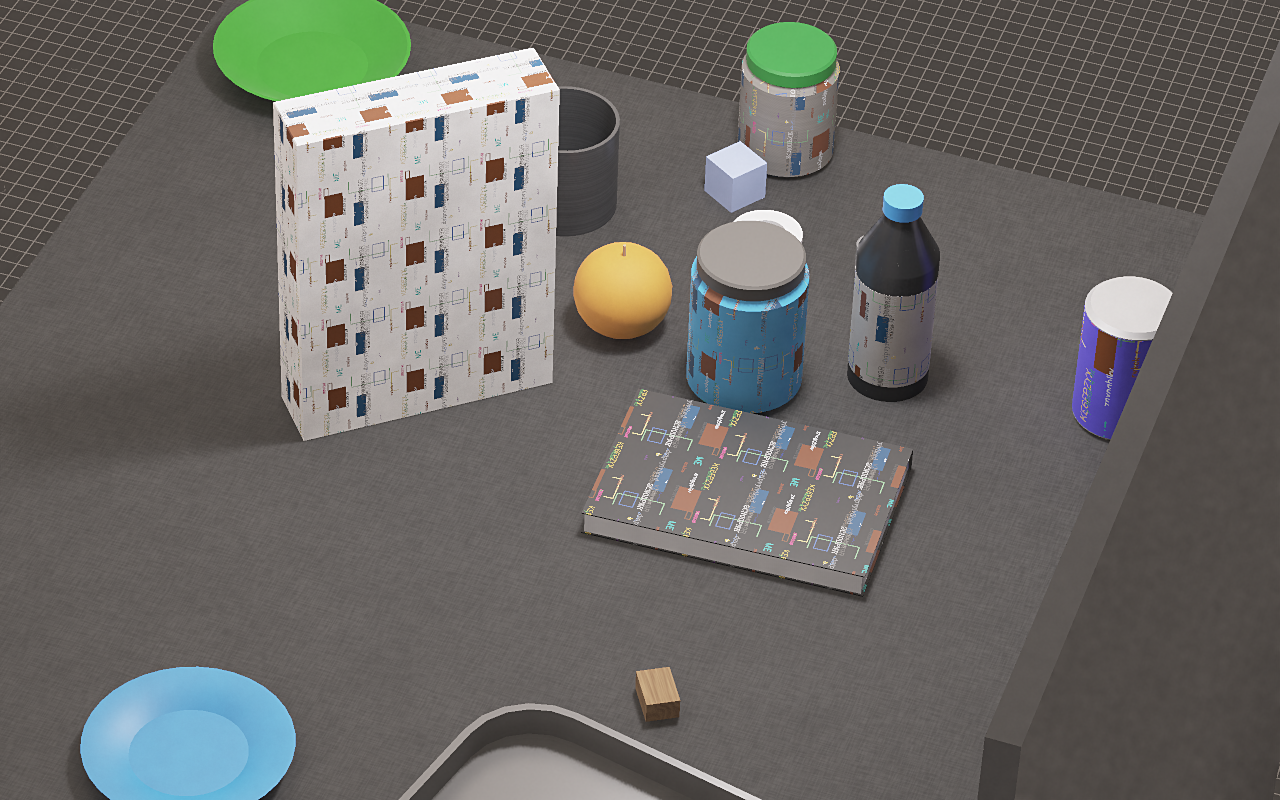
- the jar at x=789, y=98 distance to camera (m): 3.56
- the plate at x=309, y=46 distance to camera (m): 3.73
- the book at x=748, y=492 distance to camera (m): 3.30
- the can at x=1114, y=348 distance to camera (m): 3.33
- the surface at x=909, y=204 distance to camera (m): 3.31
